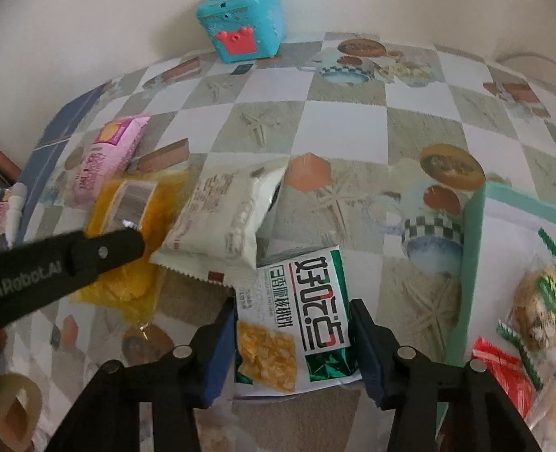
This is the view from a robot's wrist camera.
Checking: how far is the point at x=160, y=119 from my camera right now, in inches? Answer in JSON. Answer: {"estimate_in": 9.2}
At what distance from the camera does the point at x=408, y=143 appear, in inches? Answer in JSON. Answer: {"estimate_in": 6.2}
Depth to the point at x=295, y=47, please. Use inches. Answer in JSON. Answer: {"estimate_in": 9.5}
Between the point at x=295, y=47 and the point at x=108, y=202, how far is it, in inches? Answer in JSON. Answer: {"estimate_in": 10.0}
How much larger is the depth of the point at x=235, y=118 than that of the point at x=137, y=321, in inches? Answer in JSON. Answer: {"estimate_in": 2.3}
